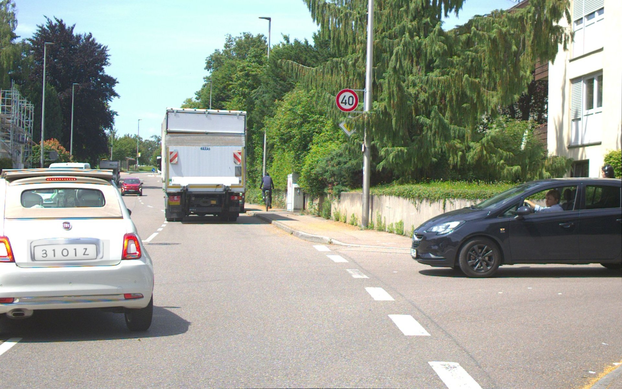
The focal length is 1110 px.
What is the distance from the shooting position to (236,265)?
18.7m

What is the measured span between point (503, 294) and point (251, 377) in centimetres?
681

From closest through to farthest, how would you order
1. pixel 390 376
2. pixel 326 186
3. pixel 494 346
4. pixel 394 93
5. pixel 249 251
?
pixel 390 376 → pixel 494 346 → pixel 249 251 → pixel 394 93 → pixel 326 186

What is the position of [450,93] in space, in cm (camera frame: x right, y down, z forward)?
(386, -262, 3028)

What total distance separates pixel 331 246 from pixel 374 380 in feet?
49.9

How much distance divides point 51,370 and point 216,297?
515 centimetres

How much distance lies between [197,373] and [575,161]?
74.2ft

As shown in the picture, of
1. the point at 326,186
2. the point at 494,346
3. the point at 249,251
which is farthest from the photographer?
the point at 326,186

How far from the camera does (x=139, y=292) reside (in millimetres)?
9933

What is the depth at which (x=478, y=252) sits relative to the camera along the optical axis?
16.2 meters

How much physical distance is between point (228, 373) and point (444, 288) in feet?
23.0

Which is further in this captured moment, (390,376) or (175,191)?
(175,191)

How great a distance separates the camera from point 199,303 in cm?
1292

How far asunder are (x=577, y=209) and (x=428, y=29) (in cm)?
1467

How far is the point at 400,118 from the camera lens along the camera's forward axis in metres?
28.3

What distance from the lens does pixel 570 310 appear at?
12.7 m

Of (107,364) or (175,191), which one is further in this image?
(175,191)

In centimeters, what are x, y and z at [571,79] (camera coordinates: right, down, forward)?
(852, -357, 3595)

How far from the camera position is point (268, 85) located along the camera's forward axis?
62.1m

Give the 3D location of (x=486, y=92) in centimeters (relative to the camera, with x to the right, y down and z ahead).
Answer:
(471, -257, 2944)

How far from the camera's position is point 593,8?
34347 millimetres

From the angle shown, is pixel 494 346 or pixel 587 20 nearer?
pixel 494 346

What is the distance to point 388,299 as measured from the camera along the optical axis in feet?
45.0
